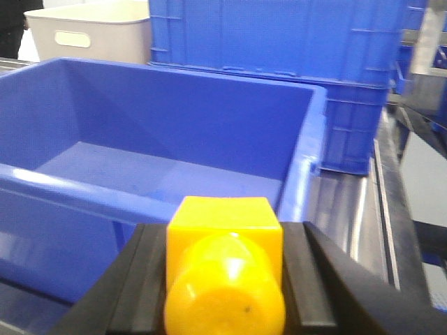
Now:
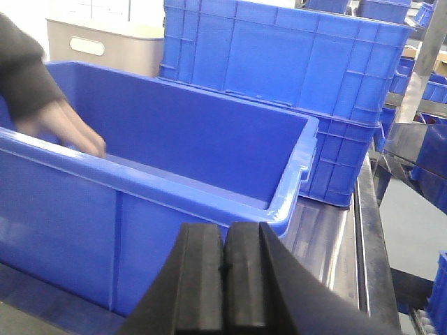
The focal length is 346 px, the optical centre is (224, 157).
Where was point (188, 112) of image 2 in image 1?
[187, 97]
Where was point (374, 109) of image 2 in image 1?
[385, 68]
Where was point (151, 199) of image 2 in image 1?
hidden
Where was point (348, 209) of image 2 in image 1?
[367, 176]
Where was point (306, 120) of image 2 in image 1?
[312, 91]
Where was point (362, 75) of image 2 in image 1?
[369, 32]
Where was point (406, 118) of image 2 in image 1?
[424, 66]
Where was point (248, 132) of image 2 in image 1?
[252, 112]
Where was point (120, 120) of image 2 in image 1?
[119, 114]
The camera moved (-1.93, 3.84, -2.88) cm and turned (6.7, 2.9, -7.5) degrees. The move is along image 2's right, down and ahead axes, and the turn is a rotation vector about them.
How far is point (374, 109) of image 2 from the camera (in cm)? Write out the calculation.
Same point in image 1: (385, 68)
Lens distortion: small
Without the rotation = (385, 68) rotated by (-6.7, -2.9, 7.5) degrees = (369, 131)
Disparity in y = 131 - 109 = 22 px
Pixels from centre = 131 - 157 = -26 px
Depth = (focal length * move down - pixels from centre * move ahead) / disparity = (346 * 3.84 - (-26) * (-2.88)) / 22 = (1328.64 - 74.88) / 22 = 1253.76 / 22 = 57.0 cm
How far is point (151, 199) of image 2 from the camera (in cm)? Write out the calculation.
Same point in image 1: hidden, so can't triangulate
Depth by eye ≈ 28.2 cm
